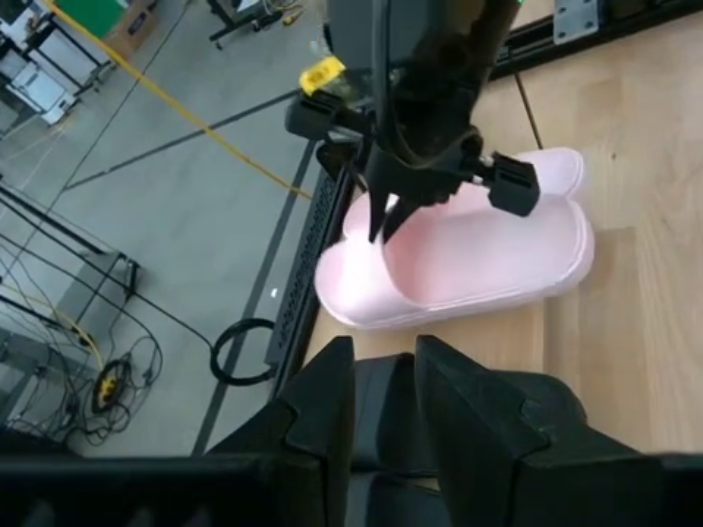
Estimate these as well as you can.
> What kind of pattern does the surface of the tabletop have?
It has a light wood-grain pattern.
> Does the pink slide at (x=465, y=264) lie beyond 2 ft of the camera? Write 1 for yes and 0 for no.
0
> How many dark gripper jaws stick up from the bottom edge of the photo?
Two jaws
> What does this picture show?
A black robot arm reaches its gripper toward pale pink slippers on a wooden tabletop, with another gripper's dark jaws in the foreground and a cable-strewn grey floor to the left.
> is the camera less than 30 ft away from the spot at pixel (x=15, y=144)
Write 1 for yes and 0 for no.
1
